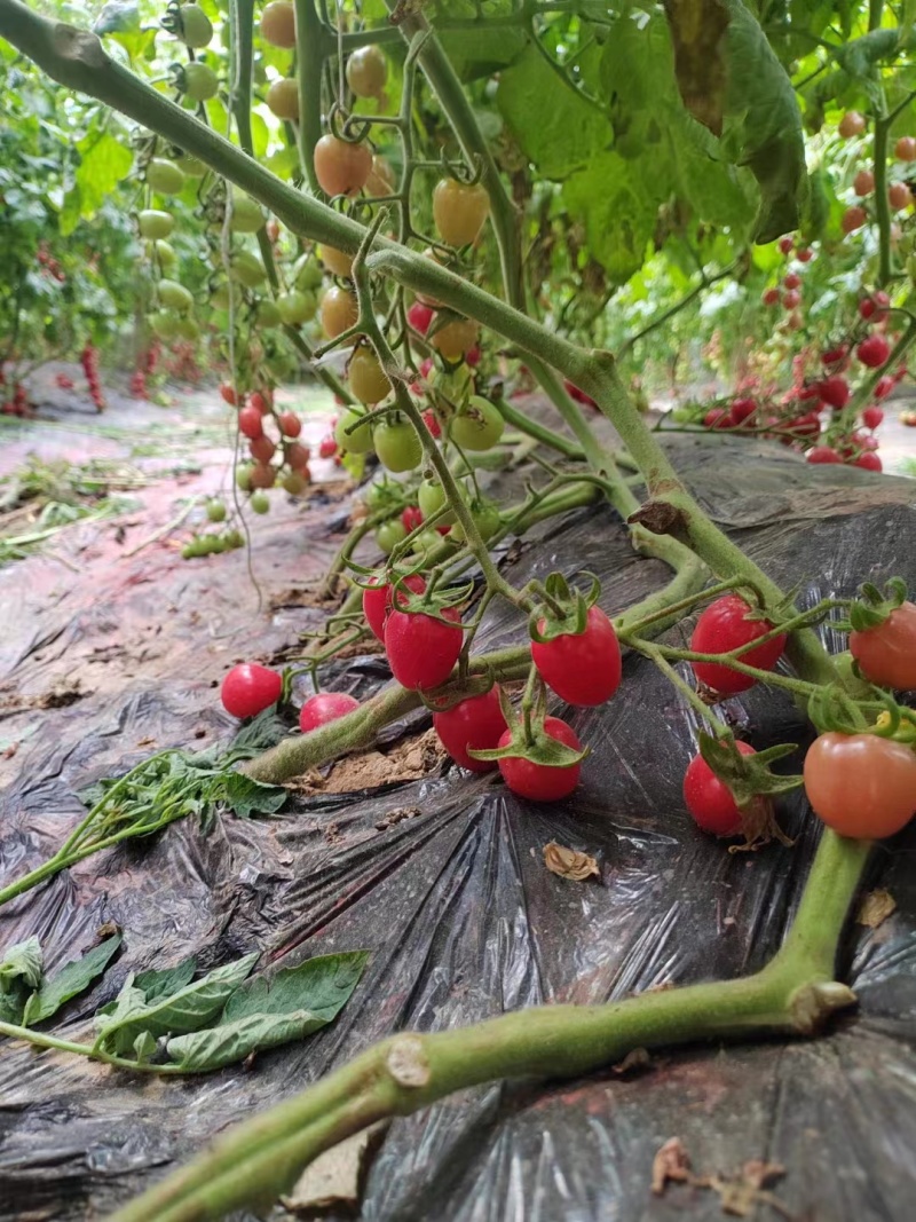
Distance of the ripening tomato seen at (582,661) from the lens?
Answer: 10.1 inches
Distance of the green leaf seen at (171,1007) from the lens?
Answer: 10.6 inches
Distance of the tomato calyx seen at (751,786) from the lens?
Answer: 9.6 inches
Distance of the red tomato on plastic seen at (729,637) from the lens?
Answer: 10.9 inches
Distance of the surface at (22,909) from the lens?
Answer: 14.1 inches
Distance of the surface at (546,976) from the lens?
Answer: 9.9 inches
